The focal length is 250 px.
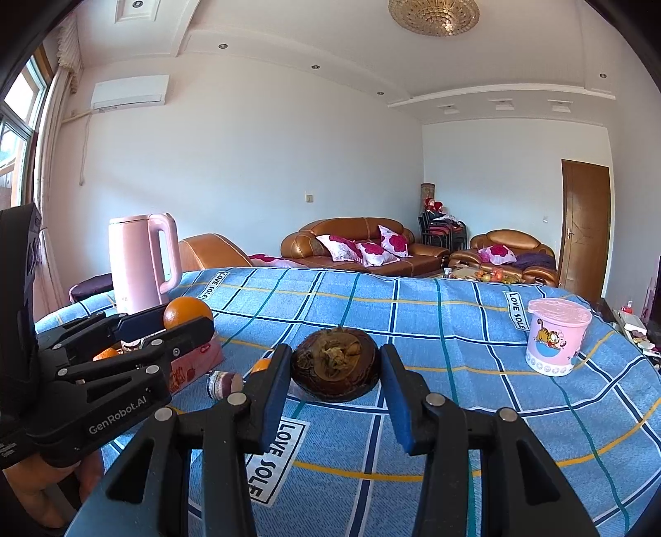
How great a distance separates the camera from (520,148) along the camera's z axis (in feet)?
9.037

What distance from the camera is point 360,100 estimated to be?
2982 mm

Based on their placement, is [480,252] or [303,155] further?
[480,252]

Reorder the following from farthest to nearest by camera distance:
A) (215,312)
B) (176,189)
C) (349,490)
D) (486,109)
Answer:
(486,109), (176,189), (215,312), (349,490)

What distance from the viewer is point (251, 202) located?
2.438 metres

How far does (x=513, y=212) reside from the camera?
3119 millimetres

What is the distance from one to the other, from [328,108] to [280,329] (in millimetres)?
3308

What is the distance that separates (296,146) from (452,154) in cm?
281.7

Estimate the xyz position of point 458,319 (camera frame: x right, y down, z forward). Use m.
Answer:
(0.204, 0.057, 0.377)

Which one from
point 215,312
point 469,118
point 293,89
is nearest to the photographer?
point 215,312

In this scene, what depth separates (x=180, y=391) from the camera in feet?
0.775

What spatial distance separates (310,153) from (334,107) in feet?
2.748

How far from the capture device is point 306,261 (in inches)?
91.97

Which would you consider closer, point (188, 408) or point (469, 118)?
point (188, 408)

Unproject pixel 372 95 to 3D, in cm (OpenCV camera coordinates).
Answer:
(58.1, -285.6, 302.2)

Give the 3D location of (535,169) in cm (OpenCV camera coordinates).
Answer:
(310.8, -176.0, 267.1)

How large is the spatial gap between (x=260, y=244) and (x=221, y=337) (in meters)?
2.371

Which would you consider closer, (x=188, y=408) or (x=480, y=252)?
(x=188, y=408)

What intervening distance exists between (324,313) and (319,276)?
110mm

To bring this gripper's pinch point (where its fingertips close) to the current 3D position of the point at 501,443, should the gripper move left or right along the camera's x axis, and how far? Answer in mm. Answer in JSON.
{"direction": "right", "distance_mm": 47}

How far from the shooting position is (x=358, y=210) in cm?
336.1

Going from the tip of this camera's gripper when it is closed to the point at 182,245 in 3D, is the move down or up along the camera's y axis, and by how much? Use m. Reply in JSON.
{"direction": "up", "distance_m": 0.273}

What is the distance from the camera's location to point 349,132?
9.898 feet

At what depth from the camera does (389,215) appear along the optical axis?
147.68 inches

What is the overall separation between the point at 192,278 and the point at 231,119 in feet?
7.684

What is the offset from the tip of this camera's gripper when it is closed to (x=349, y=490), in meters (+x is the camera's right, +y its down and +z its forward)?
(0.011, 0.113, 0.010)

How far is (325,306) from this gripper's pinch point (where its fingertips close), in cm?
30.6
